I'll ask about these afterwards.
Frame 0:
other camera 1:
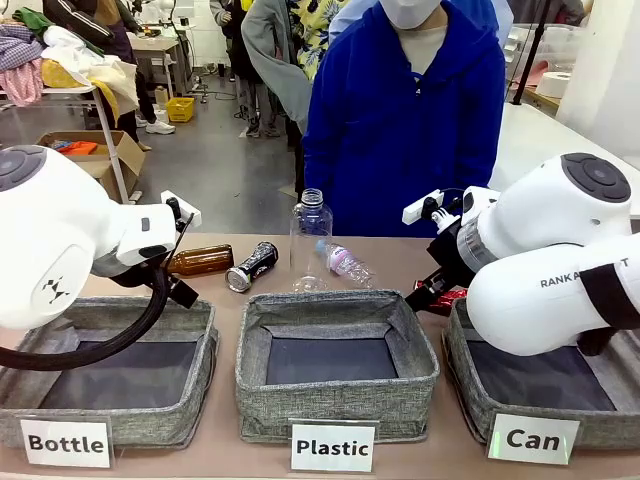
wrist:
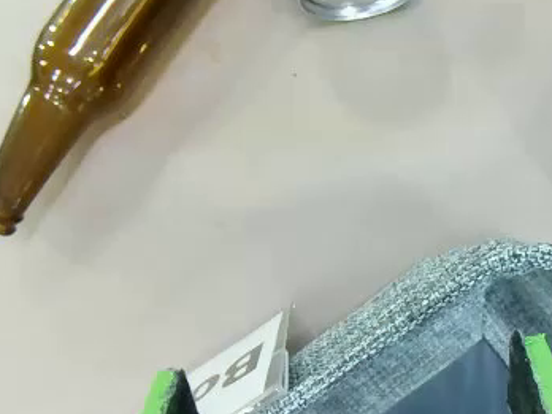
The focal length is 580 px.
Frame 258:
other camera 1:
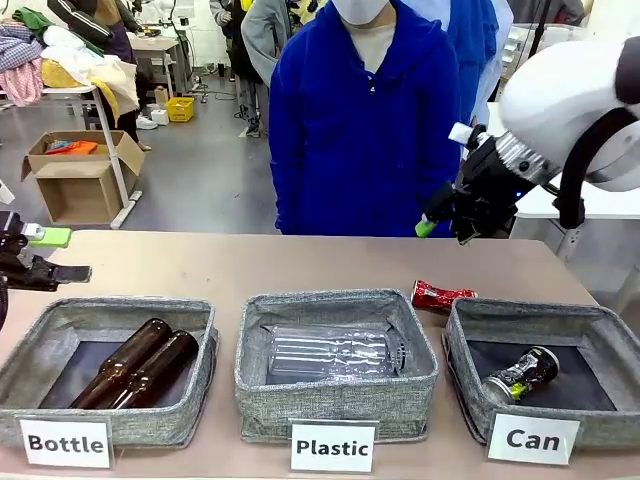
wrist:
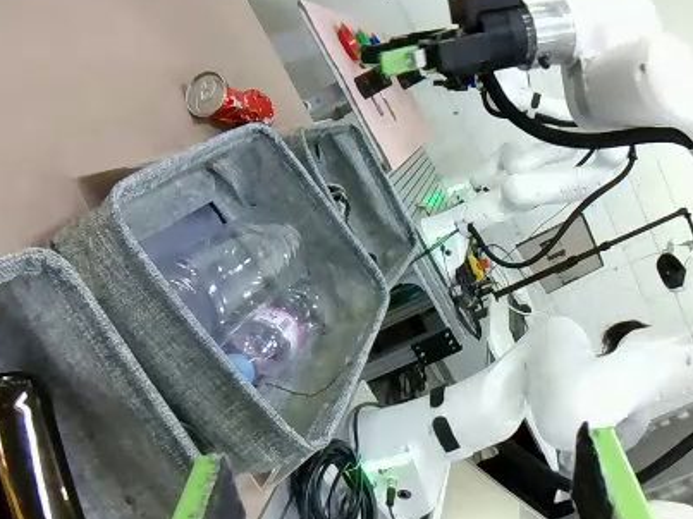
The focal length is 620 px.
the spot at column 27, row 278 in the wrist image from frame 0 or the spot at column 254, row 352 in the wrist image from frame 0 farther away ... The spot at column 27, row 278 in the wrist image from frame 0
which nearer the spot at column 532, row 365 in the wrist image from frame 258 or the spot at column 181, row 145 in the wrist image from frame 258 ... The spot at column 181, row 145 in the wrist image from frame 258
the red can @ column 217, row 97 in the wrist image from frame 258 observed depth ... 66.7cm
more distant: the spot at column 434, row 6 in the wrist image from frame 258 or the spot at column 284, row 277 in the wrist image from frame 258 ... The spot at column 434, row 6 in the wrist image from frame 258
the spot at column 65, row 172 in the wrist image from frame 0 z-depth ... 28.9cm
